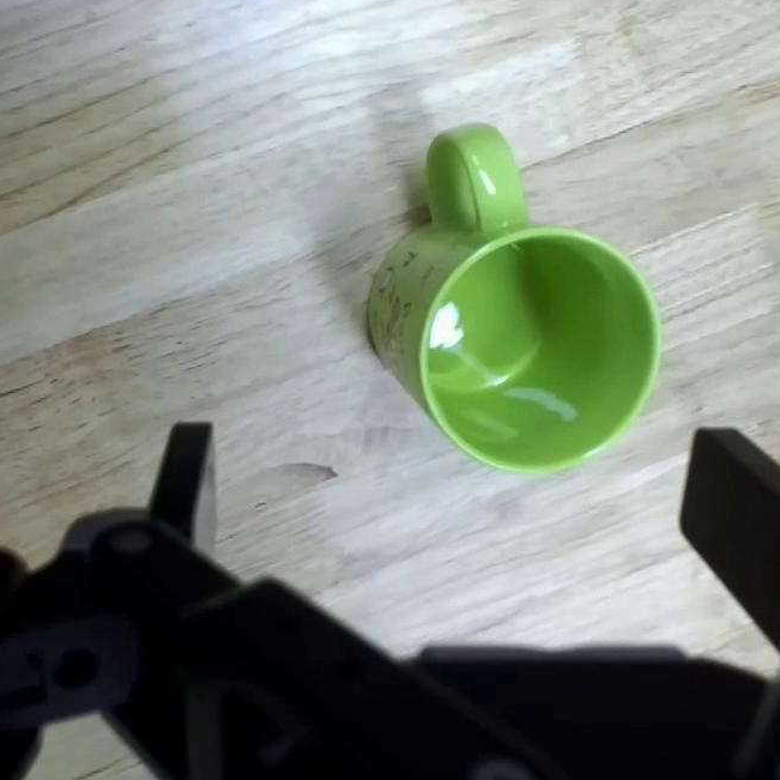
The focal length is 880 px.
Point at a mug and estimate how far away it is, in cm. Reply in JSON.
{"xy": [538, 361], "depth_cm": 38.1}
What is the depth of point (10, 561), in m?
0.11
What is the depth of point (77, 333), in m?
0.38
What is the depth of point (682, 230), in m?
0.39
